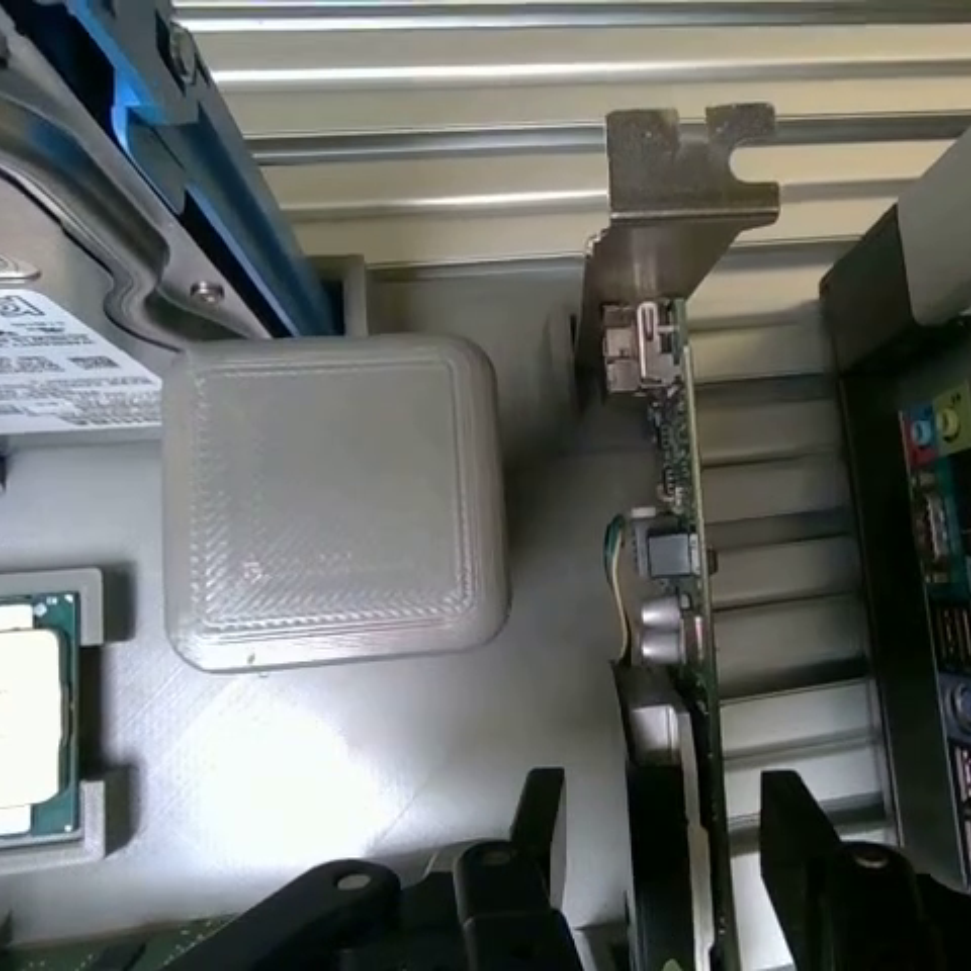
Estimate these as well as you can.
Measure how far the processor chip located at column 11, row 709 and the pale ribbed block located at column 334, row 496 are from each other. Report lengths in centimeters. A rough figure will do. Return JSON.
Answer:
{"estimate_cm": 16}
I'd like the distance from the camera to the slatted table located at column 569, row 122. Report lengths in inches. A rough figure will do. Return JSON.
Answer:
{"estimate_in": 9}
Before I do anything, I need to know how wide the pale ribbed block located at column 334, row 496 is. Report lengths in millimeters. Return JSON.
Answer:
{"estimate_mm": 28}
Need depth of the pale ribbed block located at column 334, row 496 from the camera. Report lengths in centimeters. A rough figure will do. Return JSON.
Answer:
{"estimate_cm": 6}
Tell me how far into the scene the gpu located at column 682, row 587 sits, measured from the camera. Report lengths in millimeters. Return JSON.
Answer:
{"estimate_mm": 131}
